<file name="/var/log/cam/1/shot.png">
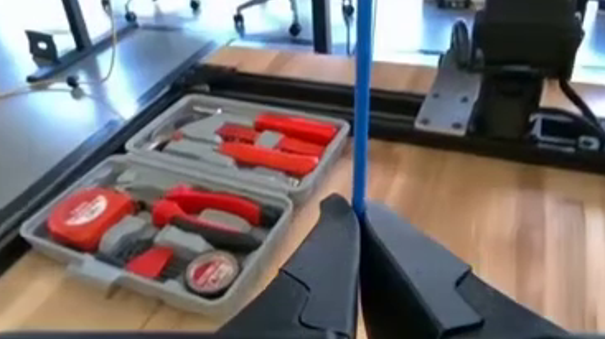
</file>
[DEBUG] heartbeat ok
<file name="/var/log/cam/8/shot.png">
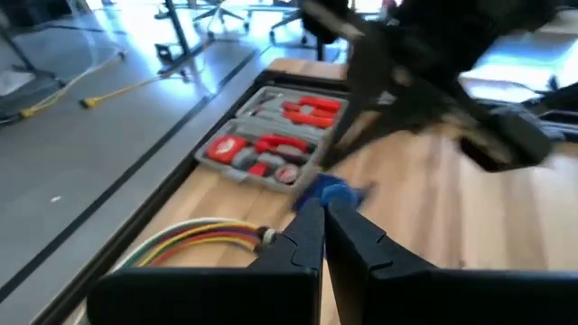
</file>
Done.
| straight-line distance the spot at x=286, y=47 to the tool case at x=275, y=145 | 269.0 cm |
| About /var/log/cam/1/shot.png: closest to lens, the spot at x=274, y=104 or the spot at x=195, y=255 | The spot at x=195, y=255 |
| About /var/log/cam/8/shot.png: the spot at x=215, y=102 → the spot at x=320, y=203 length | 236.9 cm |
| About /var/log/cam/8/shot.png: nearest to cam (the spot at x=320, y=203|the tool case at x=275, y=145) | The spot at x=320, y=203 |
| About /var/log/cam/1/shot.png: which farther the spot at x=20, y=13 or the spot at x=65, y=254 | The spot at x=20, y=13 |
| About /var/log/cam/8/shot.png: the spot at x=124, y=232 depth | 43.7 cm |
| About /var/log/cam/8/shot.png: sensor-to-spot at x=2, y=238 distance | 155.1 cm |
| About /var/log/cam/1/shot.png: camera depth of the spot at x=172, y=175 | 40.9 cm |
